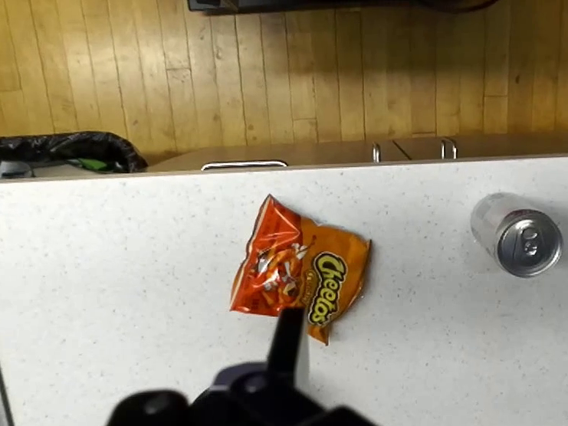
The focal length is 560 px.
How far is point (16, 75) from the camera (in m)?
1.362
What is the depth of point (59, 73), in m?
1.362
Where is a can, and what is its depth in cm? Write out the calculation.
Location: (517, 231)
Edges: (493, 256), (539, 210)
Span in the image = √((539 − 493)² + (256 − 210)²) = 65 px
Real span ≈ 5.5 cm
Depth = focal length × real span ÷ span in the image = 560 × 5.5 ÷ 65 = 47.4 cm
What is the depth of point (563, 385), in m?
0.609
